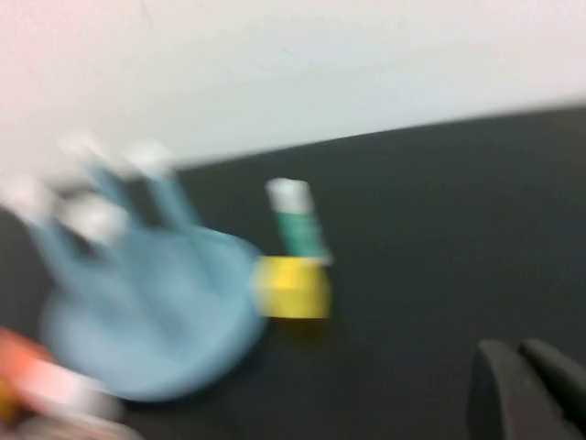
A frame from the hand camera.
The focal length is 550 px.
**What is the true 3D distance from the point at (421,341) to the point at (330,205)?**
16.5cm

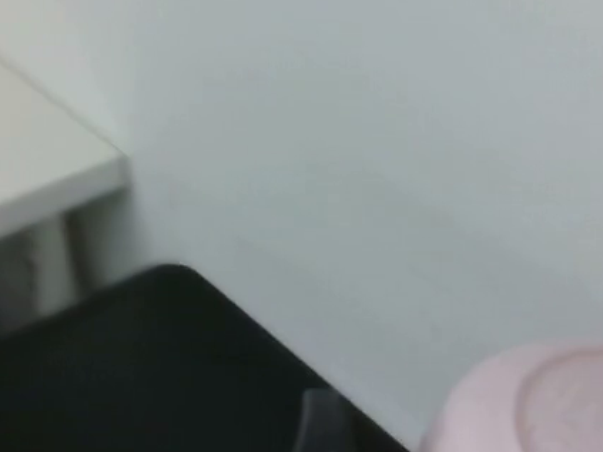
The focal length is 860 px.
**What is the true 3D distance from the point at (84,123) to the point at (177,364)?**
26.3cm

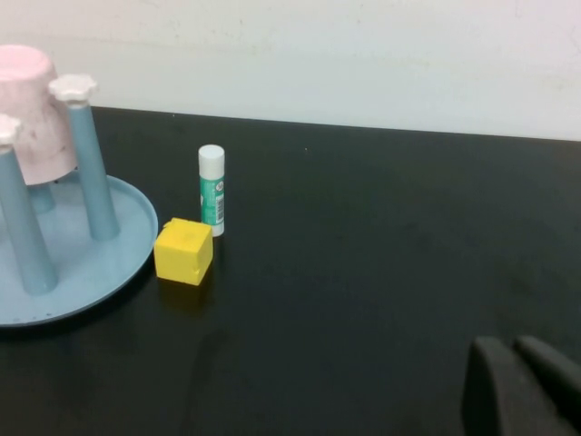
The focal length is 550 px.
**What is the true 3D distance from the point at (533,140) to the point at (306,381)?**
38.9cm

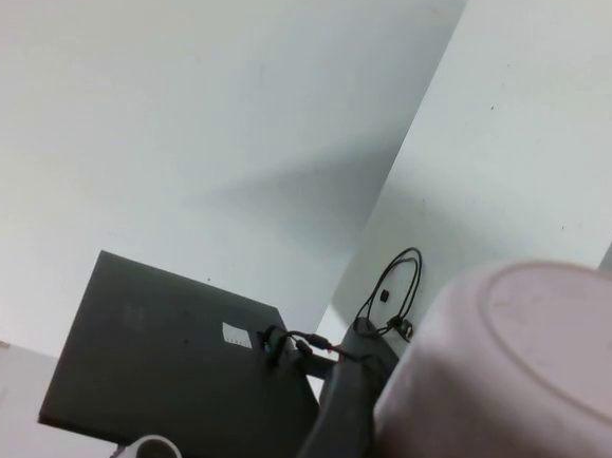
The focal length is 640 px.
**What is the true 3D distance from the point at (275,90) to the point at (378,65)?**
20.9cm

